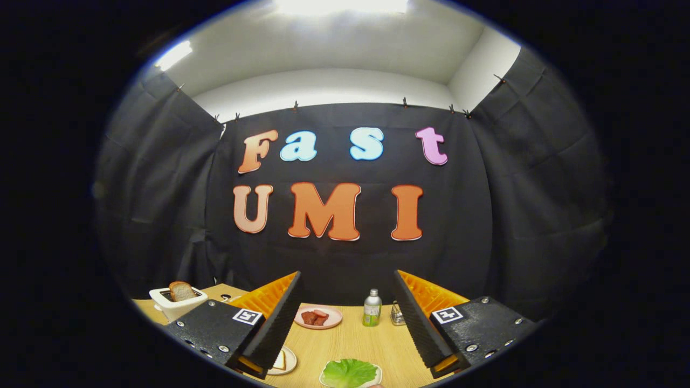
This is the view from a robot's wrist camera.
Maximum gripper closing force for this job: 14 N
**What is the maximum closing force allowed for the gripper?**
The maximum closing force allowed is 14 N.

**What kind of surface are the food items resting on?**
They are on a light wood-coloured table.

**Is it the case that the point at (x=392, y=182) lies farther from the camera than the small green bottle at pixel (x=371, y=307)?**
yep

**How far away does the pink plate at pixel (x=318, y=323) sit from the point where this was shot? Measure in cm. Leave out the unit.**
50.5

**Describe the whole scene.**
A wide fisheye view shows two dark gripper jaws with orange inner parts reaching over a light wooden table. On the table are plates of food, a bottle and a white container with bread in it. Behind it, black curtains carry large colourful letters.

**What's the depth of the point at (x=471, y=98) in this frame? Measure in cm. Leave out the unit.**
136.5

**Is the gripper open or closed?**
The gripper is open, with a wide gap between its two jaws.

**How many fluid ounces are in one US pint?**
16 fluid ounces

